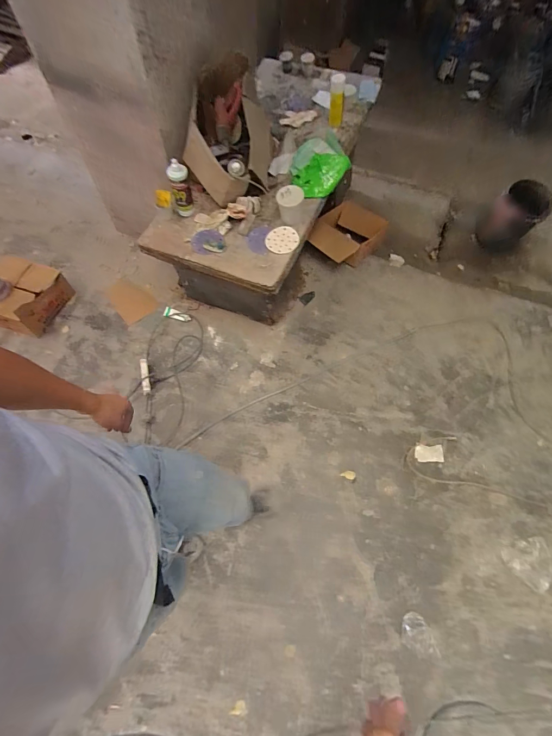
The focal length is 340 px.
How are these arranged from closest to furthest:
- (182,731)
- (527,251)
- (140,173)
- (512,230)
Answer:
(182,731) < (140,173) < (527,251) < (512,230)

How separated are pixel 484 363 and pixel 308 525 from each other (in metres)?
1.203

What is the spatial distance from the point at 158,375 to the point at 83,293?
2.206ft

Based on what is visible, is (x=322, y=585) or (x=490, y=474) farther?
(x=490, y=474)

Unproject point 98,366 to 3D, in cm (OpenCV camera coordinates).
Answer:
(-86.5, -0.7, 162.9)

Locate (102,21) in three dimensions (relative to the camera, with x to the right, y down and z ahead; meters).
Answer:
(-0.566, -1.129, 1.093)

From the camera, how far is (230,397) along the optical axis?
62.82 inches

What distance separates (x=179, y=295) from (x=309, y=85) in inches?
49.45

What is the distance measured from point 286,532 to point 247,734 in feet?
1.948

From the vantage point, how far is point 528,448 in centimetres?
153.8

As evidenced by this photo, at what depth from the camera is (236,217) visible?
1452 mm

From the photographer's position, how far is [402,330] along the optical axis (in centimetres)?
181.4

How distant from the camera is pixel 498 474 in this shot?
146.4cm

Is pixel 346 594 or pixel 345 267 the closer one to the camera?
pixel 346 594

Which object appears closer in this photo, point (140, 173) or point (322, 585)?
point (322, 585)

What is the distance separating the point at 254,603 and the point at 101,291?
1.651 meters

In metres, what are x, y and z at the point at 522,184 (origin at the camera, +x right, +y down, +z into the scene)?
(1.506, -1.121, 2.049)

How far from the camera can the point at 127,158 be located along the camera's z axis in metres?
1.406

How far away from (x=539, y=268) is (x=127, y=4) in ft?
7.520

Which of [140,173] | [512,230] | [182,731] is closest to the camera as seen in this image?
[182,731]

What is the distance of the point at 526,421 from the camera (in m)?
1.599

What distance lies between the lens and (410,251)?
2.119 metres

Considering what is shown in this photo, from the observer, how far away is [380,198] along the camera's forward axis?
7.314 feet
